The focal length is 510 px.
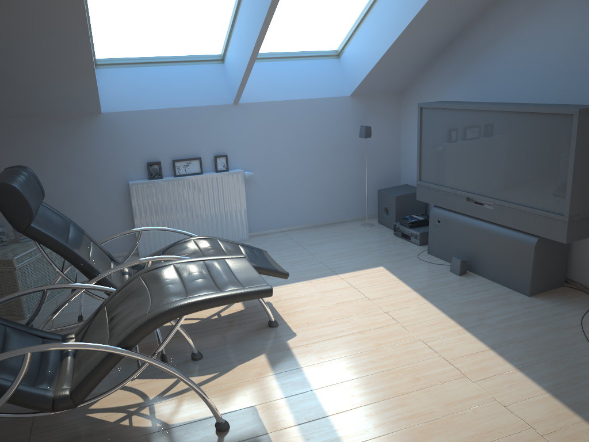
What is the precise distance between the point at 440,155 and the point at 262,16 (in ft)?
6.61

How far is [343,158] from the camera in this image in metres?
6.06

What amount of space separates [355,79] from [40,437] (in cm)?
456

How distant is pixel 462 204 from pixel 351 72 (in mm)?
2159

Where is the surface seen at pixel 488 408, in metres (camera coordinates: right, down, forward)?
(1.03, 0.99, 2.71)

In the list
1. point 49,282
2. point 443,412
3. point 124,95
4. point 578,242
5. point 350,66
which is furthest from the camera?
point 350,66

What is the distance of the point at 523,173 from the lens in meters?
3.92

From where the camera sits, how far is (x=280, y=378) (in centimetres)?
308

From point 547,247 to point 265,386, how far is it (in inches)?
96.5

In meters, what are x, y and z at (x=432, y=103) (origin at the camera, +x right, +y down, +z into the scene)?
(1.27, -1.08, 4.69)

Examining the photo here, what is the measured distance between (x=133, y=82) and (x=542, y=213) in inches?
158

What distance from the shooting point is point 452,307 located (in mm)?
3883

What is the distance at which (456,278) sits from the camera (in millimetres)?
4411

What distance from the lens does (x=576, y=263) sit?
4.09 meters

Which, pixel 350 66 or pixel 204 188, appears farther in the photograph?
pixel 350 66

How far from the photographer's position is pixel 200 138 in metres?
5.42

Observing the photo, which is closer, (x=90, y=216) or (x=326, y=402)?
(x=326, y=402)

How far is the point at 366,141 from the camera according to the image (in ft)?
19.1

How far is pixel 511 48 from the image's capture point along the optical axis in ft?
14.5

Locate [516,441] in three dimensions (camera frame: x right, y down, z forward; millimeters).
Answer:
(1073, 1062, 2463)

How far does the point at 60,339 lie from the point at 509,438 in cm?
245

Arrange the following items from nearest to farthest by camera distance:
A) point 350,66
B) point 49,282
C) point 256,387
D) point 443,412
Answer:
1. point 443,412
2. point 256,387
3. point 49,282
4. point 350,66

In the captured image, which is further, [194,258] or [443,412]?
[194,258]
